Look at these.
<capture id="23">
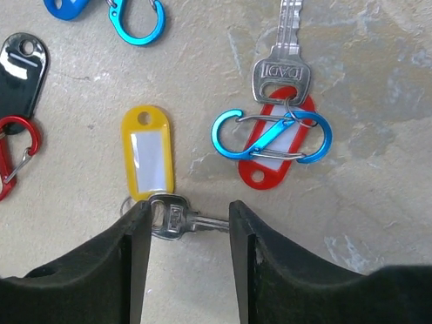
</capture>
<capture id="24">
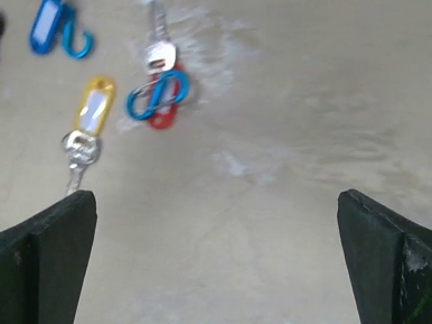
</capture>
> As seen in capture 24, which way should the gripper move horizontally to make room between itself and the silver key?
right
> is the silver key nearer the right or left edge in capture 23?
right
